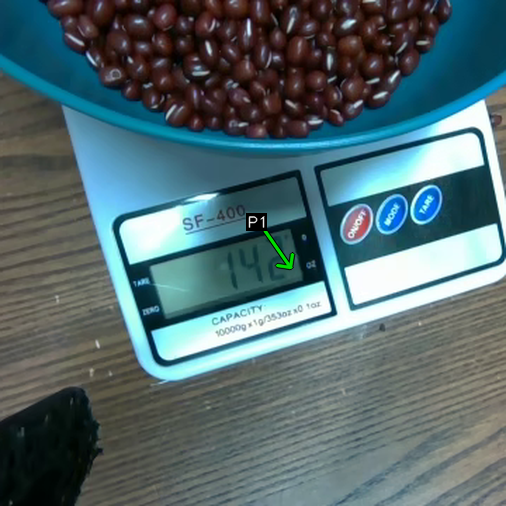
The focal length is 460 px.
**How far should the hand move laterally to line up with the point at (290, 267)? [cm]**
left: 1.0 cm

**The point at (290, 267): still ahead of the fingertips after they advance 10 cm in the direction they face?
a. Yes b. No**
b

